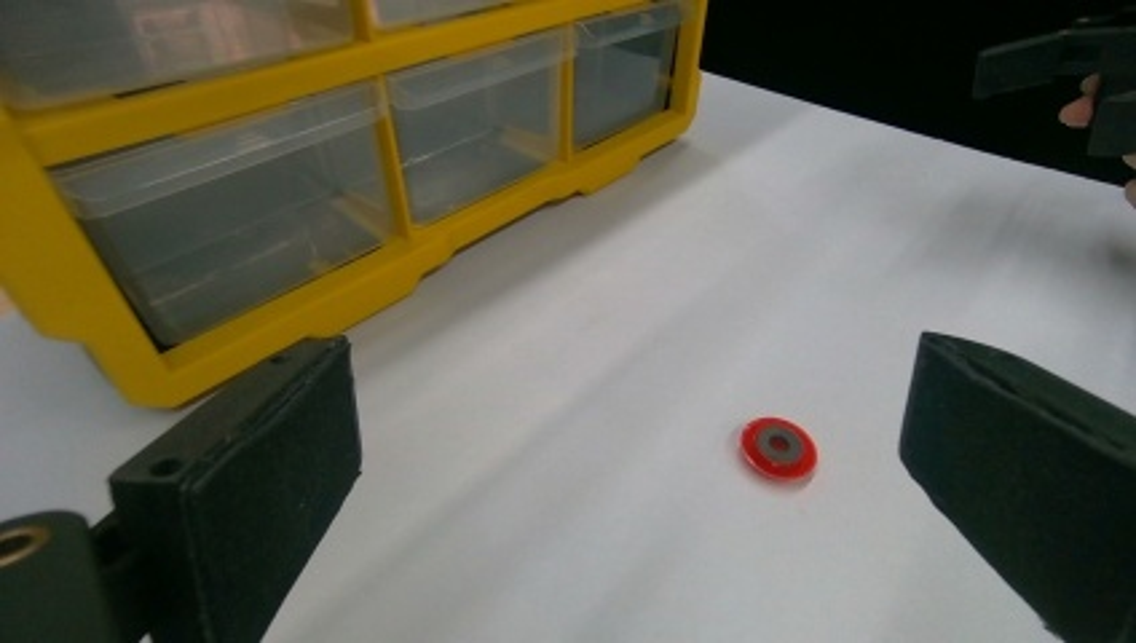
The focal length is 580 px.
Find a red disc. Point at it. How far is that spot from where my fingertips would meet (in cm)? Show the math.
Where the fingertips would meet: pixel (618, 360), depth ≈ 11.4 cm
Red disc: pixel (778, 448), depth ≈ 22.8 cm
Forward = object depth − fingertip depth = 22.8 − 11.4 = 11.4 cm
Right of the fingertips ≈ 7.3 cm
Down from the fingertips ≈ 4.2 cm
Straight-line distance = √(forward² + right² + down²) = √(11.4² + 7.3² + 4.2²) = 14.2 cm
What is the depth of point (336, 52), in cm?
22.5
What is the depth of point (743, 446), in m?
0.228
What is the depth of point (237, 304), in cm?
24.7
